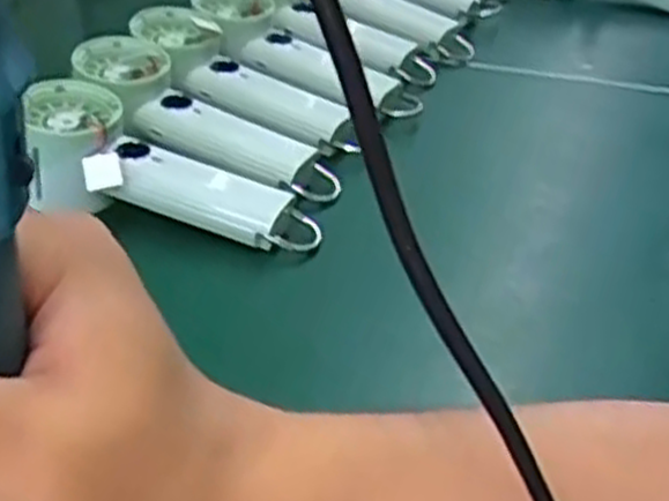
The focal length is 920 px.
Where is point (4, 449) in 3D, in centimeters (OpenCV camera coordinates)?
(-6.3, 3.8, 17.6)

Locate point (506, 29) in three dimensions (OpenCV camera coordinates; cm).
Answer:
(15.4, -19.8, 82.7)

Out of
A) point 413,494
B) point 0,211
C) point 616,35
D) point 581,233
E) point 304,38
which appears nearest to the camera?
point 0,211

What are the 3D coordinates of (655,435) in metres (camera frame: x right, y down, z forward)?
(0.105, 0.061, 0.302)

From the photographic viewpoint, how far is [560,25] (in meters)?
0.852

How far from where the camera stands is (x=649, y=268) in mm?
509

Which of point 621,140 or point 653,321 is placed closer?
point 653,321

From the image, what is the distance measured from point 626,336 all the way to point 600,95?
0.280m

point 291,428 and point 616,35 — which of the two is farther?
point 616,35

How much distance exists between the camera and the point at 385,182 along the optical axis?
7.82 inches

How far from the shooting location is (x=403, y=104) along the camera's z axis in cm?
66.8

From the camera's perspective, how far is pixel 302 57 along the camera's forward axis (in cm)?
69.6

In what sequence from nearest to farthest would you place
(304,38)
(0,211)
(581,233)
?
(0,211)
(581,233)
(304,38)

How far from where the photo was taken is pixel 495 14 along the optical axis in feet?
2.782

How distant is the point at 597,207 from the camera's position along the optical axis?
56.8cm

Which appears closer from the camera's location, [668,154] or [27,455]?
[27,455]

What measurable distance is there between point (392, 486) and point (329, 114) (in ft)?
1.356

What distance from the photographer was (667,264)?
513mm

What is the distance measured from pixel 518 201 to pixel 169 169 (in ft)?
0.701

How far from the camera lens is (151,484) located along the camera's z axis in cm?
20.0

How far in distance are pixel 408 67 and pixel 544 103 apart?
11.3 centimetres

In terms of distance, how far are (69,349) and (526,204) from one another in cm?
41.2

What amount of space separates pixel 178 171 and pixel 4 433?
375 millimetres
